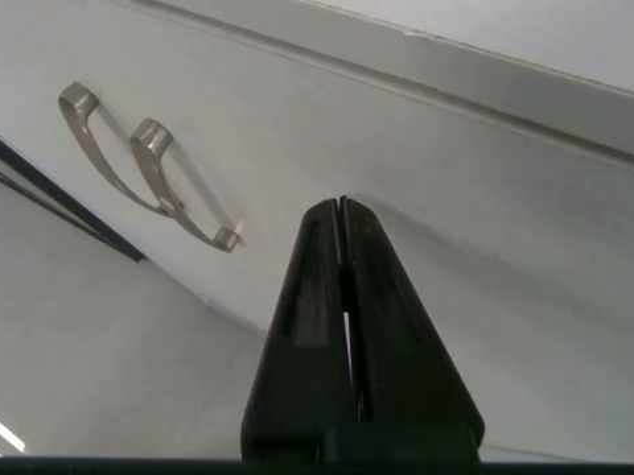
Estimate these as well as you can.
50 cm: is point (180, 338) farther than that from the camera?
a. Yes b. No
a. Yes
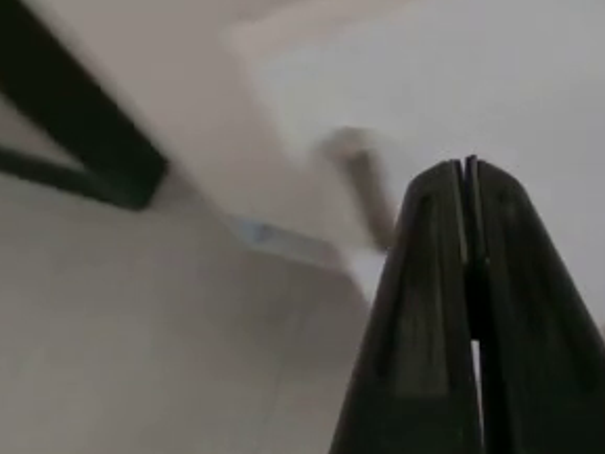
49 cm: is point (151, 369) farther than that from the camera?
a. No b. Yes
b. Yes
